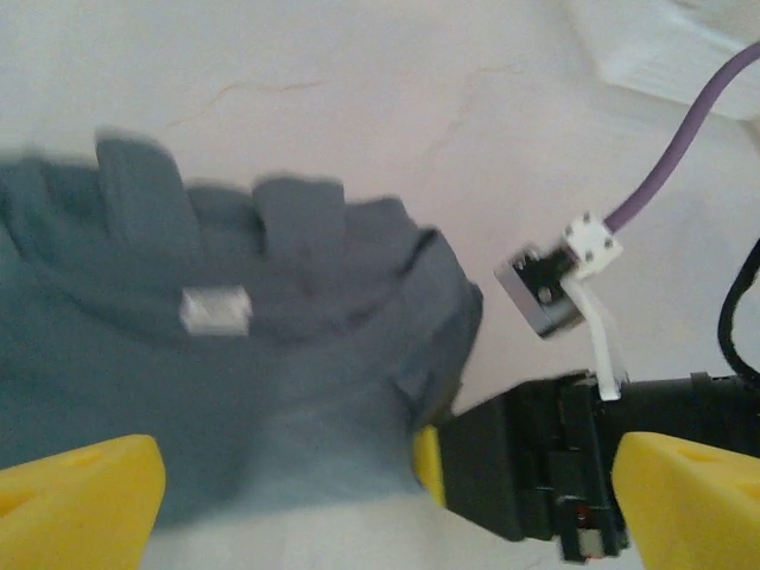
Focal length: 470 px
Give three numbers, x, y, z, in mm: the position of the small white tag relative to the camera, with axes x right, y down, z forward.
(-86, 14, 243)

